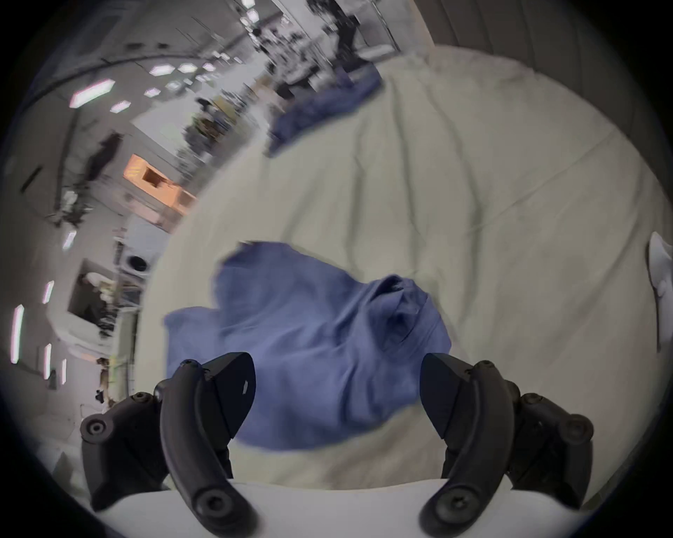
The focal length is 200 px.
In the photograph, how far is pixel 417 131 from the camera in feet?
0.77

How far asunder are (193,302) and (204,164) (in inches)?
213.88

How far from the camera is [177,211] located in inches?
132.17

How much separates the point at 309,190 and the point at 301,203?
2.6cm

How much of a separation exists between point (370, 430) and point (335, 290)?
0.14 metres

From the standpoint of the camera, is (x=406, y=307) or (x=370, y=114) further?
(x=370, y=114)

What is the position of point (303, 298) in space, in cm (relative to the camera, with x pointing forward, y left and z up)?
(20.9, 3.6, -3.1)

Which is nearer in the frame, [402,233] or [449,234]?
[449,234]

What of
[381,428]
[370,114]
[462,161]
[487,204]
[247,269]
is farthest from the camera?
[370,114]

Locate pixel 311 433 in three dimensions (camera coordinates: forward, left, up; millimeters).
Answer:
(145, 24, -155)

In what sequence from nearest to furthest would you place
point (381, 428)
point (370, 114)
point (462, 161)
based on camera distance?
1. point (381, 428)
2. point (462, 161)
3. point (370, 114)

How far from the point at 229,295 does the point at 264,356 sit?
0.405 feet

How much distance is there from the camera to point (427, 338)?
137 mm

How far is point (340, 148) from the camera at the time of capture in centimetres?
29.8

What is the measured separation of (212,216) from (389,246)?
0.50 meters

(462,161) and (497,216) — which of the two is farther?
(462,161)

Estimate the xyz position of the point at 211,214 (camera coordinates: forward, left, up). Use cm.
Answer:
(49.1, 36.2, 15.8)

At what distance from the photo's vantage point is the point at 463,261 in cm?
15.2

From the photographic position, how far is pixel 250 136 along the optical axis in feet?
8.38

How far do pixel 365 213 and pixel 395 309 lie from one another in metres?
0.12

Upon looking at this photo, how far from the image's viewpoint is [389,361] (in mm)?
142

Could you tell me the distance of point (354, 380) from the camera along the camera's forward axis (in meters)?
0.14

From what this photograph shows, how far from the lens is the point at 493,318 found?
4.91 inches
